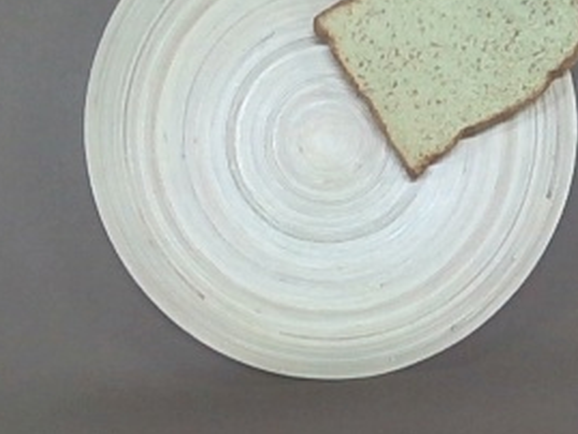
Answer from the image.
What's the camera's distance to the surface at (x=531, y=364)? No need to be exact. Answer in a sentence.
The estimated depth of the surface at (x=531, y=364) from the camera is 22 inches.
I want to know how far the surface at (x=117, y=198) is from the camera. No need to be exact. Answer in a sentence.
The camera's distance to the surface at (x=117, y=198) comes out to 21 inches.
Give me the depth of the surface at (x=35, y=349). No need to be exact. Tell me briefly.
The surface at (x=35, y=349) is at a depth of 22 inches.
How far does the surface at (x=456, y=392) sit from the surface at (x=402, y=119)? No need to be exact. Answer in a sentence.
Going straight from the surface at (x=402, y=119) to the surface at (x=456, y=392) covers 7 inches.
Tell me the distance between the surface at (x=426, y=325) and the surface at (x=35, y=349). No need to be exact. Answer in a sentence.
The distance separating the surface at (x=426, y=325) and the surface at (x=35, y=349) is roughly 10 inches.
